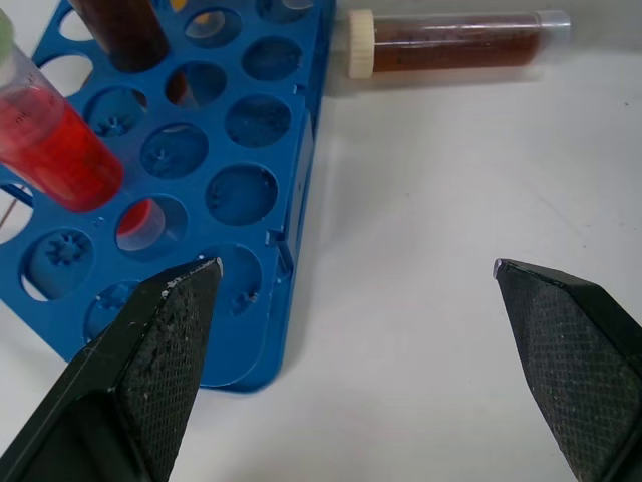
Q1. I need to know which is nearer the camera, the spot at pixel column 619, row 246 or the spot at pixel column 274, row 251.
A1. spot at pixel column 274, row 251

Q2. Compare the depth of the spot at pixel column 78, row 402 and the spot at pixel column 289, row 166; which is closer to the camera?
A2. spot at pixel column 78, row 402

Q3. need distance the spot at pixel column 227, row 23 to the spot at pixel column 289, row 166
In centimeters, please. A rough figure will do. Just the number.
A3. 9

